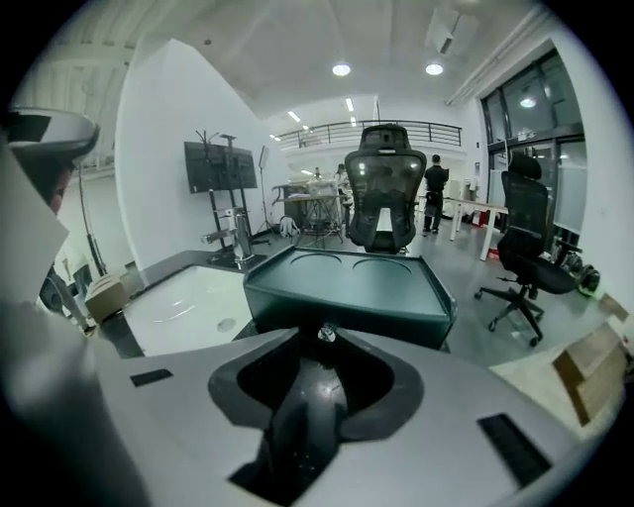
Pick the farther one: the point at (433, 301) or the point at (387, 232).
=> the point at (387, 232)
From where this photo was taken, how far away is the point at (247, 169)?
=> 205.6 centimeters
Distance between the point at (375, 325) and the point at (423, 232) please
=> 341.5 centimeters
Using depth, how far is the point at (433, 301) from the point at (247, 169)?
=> 269.9 centimeters
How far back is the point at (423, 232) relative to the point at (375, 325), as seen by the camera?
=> 256.2 centimeters
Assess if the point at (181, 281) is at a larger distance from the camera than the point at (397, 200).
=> no
